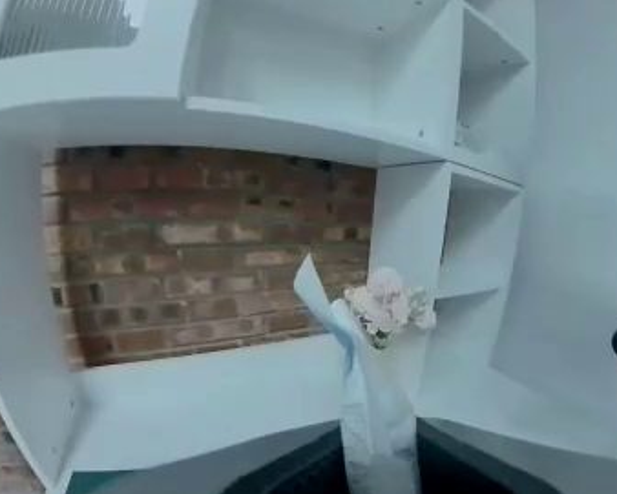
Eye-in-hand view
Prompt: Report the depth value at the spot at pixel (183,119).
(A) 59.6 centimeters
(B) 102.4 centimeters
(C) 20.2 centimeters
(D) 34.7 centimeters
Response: D

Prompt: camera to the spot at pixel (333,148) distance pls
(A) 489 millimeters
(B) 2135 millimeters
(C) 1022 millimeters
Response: A

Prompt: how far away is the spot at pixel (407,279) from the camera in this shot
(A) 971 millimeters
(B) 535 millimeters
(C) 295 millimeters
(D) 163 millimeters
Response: B

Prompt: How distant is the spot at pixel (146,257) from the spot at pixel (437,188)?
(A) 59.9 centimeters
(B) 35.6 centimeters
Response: A

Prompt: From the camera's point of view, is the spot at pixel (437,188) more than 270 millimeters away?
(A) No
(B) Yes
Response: B

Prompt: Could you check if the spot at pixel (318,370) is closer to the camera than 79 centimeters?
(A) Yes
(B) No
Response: A

